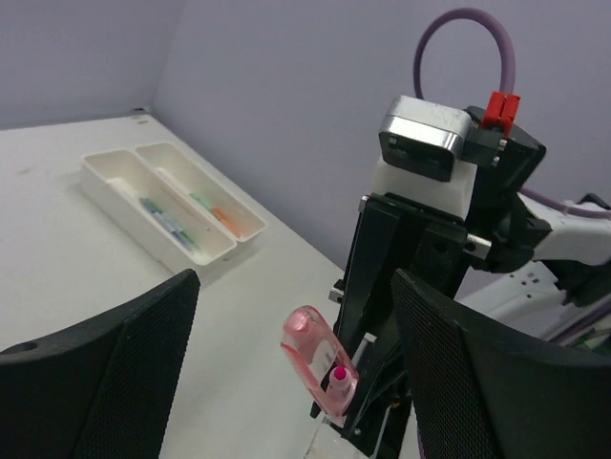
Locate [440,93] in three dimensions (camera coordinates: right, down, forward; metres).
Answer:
(0.235, -0.253, 0.673)

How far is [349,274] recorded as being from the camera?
22.0cm

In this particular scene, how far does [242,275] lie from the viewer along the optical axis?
0.657m

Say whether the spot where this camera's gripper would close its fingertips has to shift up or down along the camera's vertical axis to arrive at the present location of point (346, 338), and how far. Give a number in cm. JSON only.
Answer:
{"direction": "down", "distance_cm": 3.6}

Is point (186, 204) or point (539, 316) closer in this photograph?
point (186, 204)

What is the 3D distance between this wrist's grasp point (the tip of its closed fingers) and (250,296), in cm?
49.9

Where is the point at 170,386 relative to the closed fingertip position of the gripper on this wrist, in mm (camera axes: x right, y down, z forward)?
(-37, 25, -29)

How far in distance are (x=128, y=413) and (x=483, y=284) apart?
78.8cm

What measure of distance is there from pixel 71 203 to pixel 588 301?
75.1cm

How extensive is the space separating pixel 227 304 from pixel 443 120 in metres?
0.485

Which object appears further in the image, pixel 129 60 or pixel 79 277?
pixel 129 60

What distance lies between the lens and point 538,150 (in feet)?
0.864

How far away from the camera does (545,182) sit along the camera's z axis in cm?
65.5

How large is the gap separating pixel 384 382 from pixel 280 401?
13.26 inches

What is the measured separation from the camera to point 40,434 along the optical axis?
0.064 metres

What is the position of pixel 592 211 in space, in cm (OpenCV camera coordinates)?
(31.8, -2.3, 41.7)

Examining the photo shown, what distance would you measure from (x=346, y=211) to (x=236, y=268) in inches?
11.40

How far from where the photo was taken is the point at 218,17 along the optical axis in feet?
2.609

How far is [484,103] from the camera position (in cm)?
65.1

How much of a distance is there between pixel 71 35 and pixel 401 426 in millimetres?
866

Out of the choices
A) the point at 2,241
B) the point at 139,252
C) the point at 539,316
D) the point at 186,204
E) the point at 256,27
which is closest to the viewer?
the point at 2,241

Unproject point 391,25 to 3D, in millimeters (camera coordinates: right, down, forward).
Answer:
(146, -375, 669)

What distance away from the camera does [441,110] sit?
0.187 m

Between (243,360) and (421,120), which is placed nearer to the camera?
(421,120)

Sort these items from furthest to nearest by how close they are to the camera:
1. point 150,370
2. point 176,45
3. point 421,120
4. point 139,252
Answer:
point 176,45
point 139,252
point 421,120
point 150,370

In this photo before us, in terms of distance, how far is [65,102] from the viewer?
727 millimetres

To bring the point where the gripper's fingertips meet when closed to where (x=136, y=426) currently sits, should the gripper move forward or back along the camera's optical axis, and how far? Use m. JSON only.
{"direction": "back", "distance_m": 0.052}
